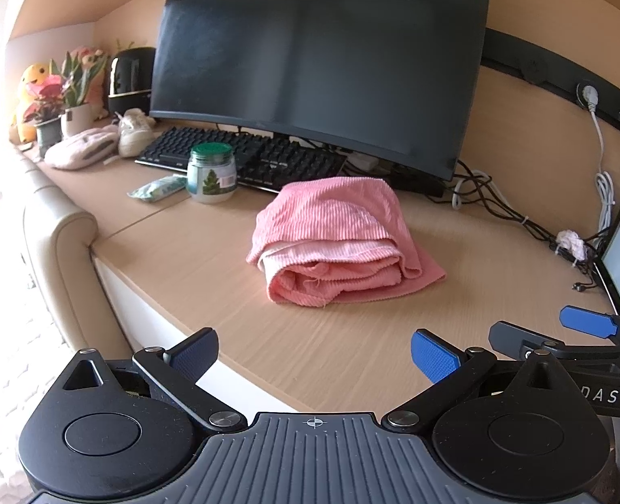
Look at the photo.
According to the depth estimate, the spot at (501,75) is 0.409 m from the camera.
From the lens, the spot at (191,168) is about 0.394 m away.
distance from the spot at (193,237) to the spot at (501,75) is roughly 0.598 m
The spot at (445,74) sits 0.329 m from the camera.
